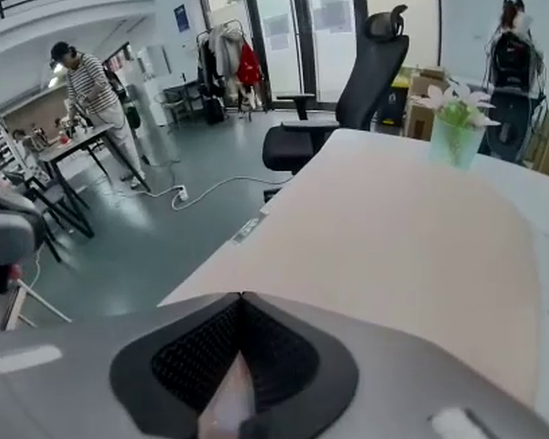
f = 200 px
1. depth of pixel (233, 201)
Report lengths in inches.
59.2 in
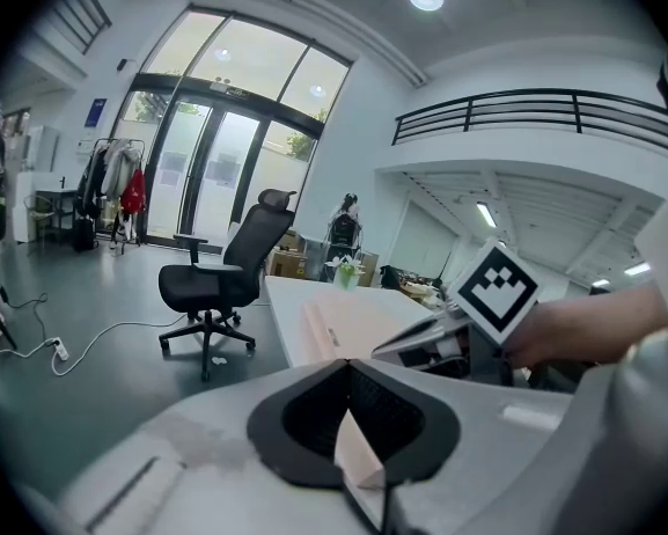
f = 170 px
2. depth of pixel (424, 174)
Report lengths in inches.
114.6 in
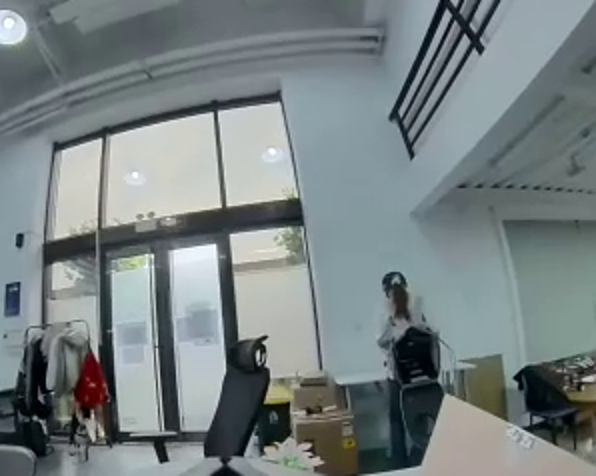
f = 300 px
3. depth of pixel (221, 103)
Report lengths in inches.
161.8 in
